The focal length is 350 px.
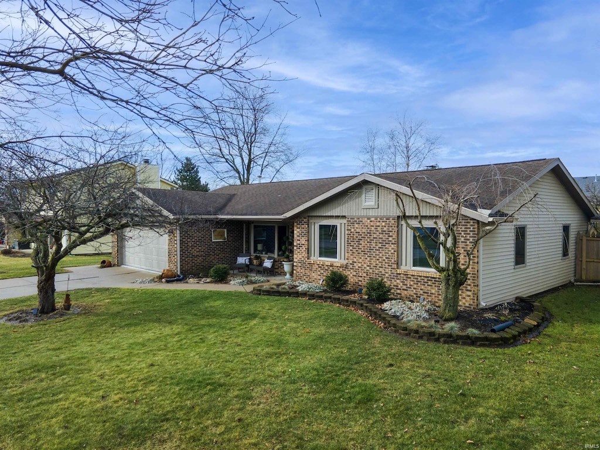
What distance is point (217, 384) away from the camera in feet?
16.1

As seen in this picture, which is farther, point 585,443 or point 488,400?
point 488,400

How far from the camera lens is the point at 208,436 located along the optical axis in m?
3.74

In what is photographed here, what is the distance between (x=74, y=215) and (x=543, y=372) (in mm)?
6601

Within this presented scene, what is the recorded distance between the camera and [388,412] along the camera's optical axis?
4.23 m

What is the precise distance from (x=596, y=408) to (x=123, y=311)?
9569 mm

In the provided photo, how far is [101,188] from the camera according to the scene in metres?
5.20

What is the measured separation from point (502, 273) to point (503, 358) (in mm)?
3898

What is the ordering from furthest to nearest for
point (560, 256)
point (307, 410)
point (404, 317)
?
point (560, 256) → point (404, 317) → point (307, 410)

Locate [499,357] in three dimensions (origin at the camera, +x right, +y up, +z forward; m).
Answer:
(3.40, -2.26, 5.97)

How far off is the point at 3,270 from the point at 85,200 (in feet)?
57.0

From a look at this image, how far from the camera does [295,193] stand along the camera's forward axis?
1638 cm

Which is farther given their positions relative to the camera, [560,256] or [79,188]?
[560,256]

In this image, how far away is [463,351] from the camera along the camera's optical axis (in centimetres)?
623

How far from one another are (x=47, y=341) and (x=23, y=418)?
3271 millimetres

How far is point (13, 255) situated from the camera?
2328cm

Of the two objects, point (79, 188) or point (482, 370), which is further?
point (482, 370)

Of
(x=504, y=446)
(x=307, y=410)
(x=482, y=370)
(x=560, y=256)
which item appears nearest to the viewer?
(x=504, y=446)

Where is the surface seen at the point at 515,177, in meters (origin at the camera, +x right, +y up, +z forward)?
(5.98, 1.32, 9.71)

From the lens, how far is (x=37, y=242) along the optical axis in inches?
327

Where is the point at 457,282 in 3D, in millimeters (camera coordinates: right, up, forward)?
(3339, -1213, 7438)

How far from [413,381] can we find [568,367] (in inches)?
105

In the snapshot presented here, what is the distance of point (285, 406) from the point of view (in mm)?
4348
